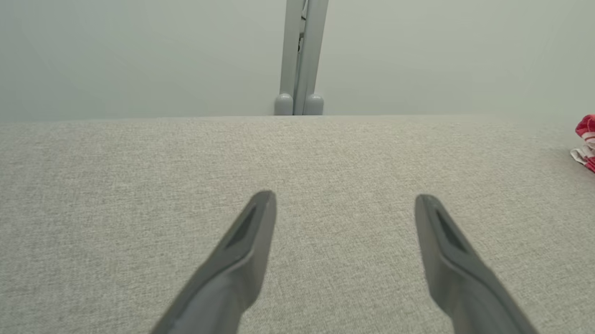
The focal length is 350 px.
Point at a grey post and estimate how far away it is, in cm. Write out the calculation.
Pixel: (304, 26)
Edges: (285, 25), (324, 28)
Apparent size = sqrt((324 - 285)**2 + (28 - 25)**2) = 39 px
Physical size ~ 7.7 cm
Distance = focal length * physical size / apparent size = 350 * 7.7 / 39 = 69.1 cm
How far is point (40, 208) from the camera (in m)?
0.202
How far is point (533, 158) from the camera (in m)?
0.380
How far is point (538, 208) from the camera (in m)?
0.296
